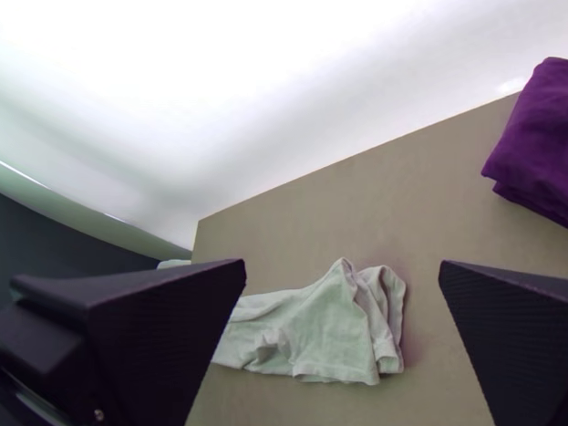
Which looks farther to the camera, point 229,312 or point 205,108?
point 205,108

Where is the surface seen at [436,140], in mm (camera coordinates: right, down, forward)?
(221, -105, 411)

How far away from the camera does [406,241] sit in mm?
404

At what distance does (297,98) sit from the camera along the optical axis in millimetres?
519

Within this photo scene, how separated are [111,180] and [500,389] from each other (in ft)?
3.441

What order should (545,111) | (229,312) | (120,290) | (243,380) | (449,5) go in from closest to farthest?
1. (120,290)
2. (229,312)
3. (545,111)
4. (449,5)
5. (243,380)

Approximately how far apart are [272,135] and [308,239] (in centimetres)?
22.4

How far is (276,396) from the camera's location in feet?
1.635

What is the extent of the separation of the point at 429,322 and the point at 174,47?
1.790ft

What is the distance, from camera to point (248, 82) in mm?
498

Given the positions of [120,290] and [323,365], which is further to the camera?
[323,365]

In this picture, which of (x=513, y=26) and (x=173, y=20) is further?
(x=173, y=20)

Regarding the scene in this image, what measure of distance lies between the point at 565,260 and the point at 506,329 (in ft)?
0.966

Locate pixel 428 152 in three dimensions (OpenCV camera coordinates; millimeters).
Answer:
(209, -87, 415)

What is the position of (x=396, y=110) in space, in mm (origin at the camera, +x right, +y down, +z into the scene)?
(194, -181, 506)

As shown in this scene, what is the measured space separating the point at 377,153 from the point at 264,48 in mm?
251

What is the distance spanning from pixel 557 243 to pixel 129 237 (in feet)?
5.318

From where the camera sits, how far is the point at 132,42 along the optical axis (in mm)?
422

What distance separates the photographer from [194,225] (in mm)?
1155

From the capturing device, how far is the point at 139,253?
173.3 centimetres

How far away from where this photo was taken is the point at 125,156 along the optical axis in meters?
0.761

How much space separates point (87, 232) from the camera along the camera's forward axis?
59.20 inches

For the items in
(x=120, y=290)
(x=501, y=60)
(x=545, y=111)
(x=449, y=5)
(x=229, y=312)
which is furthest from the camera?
(x=501, y=60)
